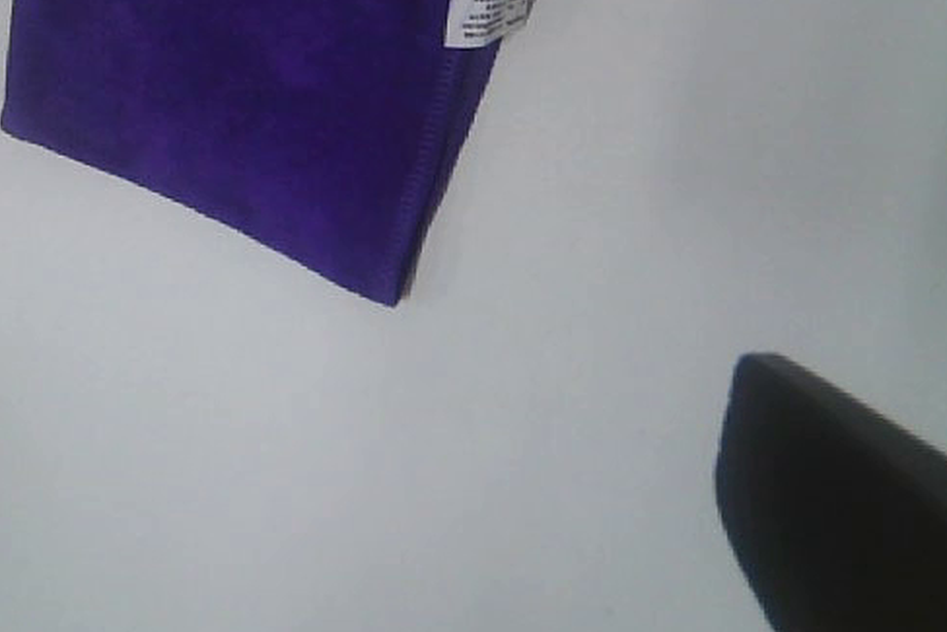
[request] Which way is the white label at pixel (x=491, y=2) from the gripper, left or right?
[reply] Right.
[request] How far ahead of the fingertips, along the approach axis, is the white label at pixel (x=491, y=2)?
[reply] 7.2 in.
